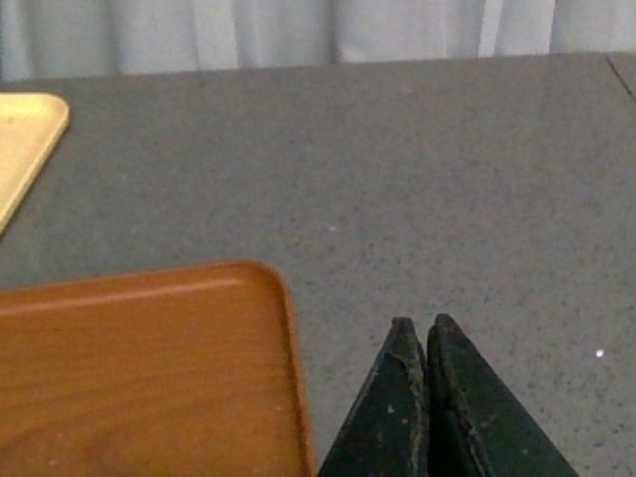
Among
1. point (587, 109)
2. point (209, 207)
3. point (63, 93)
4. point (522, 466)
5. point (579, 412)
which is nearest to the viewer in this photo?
point (522, 466)

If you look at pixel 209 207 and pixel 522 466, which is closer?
pixel 522 466

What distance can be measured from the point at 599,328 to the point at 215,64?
395mm

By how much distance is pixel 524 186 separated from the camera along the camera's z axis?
517 millimetres

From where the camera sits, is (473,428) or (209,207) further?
(209,207)

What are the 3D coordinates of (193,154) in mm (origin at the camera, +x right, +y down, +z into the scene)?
(-88, -61, 567)

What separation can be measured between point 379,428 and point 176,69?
62.6cm

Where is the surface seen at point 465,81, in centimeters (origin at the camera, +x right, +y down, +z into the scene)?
(12.2, -12.9, 63.2)

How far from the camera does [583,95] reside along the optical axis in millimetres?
606

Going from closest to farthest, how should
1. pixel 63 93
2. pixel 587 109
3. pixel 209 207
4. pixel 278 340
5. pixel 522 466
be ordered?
pixel 522 466 → pixel 278 340 → pixel 209 207 → pixel 587 109 → pixel 63 93

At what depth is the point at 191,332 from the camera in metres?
0.43

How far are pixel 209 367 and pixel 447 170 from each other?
223mm

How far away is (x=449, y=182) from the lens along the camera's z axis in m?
0.53

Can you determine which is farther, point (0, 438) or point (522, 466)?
point (0, 438)

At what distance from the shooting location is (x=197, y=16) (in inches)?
24.78

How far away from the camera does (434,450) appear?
88mm

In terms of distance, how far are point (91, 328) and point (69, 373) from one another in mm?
31

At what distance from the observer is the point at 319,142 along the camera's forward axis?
1.874ft

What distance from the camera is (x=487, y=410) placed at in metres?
0.08

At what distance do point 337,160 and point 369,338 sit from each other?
172mm

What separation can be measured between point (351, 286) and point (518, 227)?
11.6cm

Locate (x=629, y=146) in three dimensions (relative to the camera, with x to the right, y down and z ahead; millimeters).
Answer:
(224, -66, 549)

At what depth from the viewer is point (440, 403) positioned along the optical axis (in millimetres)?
85
